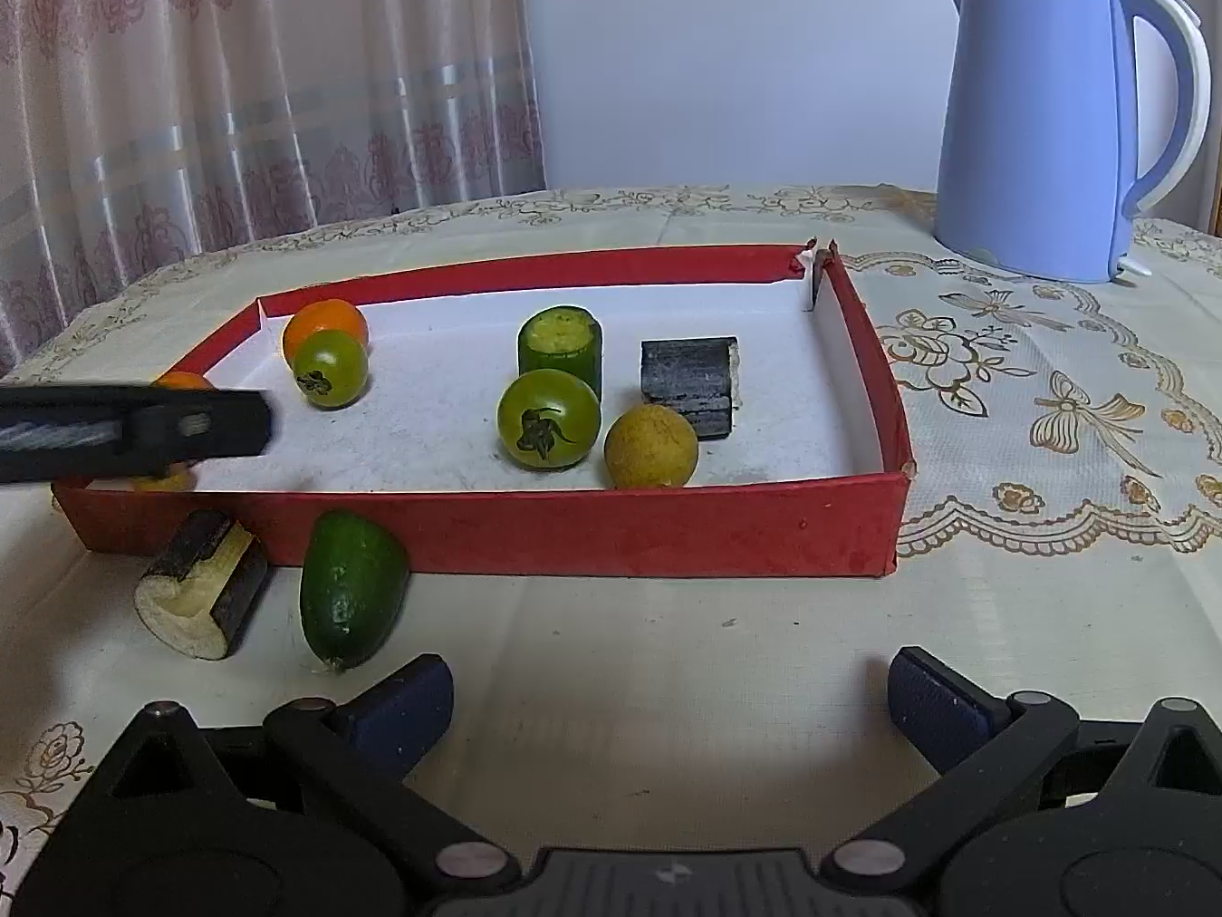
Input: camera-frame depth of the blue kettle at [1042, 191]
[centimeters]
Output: Roughly 36.8 cm
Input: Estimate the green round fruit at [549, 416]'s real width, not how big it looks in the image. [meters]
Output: Roughly 0.034 m
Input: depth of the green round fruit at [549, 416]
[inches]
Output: Roughly 8.3 in
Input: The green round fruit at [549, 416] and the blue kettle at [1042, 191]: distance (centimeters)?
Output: Roughly 36.8 cm
